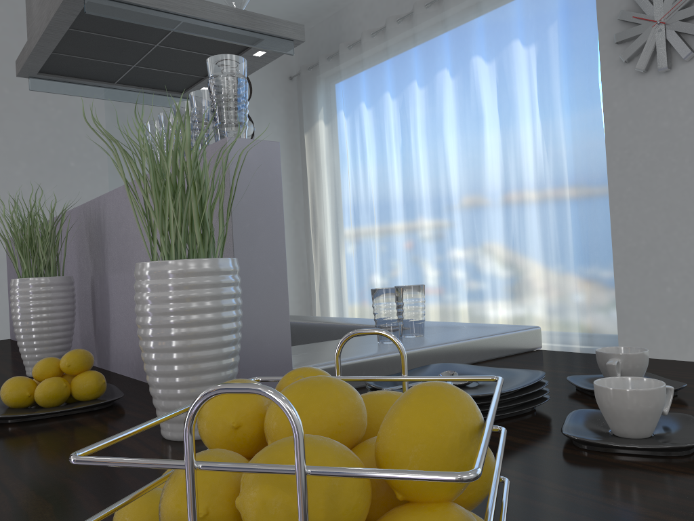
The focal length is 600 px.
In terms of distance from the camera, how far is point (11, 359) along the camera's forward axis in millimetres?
1907

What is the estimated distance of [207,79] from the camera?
9.49 feet

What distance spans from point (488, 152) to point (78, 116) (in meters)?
2.83

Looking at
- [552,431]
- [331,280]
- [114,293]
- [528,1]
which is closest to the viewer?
[552,431]

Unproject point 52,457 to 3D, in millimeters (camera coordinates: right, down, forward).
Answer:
(-380, 254, 775)

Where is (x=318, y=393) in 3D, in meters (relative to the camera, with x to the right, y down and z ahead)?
(-0.02, 0.07, 0.34)

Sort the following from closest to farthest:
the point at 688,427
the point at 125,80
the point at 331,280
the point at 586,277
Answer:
the point at 688,427
the point at 125,80
the point at 586,277
the point at 331,280

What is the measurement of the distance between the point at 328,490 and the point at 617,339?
3.67 m

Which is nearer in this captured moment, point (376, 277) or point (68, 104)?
point (68, 104)

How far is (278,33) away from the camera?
241cm

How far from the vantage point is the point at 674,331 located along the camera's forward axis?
3.20 m

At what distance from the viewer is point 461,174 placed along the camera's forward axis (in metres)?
4.37

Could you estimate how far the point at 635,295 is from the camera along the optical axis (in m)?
3.36

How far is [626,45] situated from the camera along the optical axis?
3345mm

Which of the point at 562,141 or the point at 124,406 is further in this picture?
the point at 562,141

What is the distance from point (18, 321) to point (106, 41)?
1391 millimetres

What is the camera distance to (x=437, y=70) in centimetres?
460

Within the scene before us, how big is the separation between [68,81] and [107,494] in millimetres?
2649

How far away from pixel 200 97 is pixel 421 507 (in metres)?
0.97

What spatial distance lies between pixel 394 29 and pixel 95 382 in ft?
14.6

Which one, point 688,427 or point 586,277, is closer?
point 688,427

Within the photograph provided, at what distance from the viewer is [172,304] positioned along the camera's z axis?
2.59 feet

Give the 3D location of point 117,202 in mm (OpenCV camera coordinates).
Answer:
(-545, -138, 1428)
